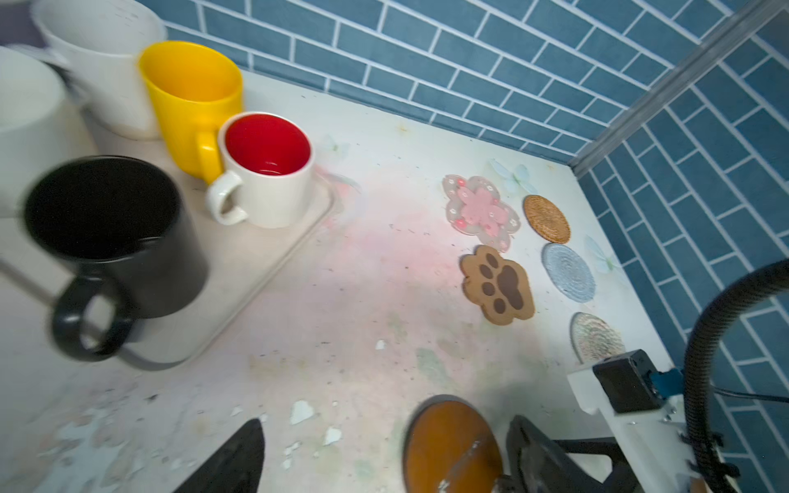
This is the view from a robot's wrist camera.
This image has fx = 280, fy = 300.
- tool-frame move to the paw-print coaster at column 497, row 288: right by 6 inches, down by 5 inches and forward by 11 inches
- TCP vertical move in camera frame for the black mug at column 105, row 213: up
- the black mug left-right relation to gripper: left
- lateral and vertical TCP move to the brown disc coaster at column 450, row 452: right by 3 inches and down by 8 inches
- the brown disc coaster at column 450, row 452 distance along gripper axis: 4 inches
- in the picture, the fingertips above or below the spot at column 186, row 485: above
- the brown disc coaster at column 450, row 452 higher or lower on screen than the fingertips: lower
